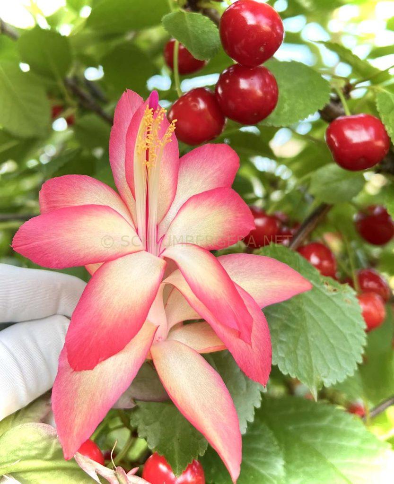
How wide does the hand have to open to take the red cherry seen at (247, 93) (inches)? 0.6 in
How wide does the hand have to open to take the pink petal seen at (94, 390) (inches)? 0.5 in
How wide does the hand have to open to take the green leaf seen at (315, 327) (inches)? 0.9 in
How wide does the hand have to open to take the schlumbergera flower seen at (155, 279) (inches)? 2.1 in
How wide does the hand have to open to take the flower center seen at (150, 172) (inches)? 0.2 in
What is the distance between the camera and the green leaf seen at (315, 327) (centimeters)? 17.3 cm
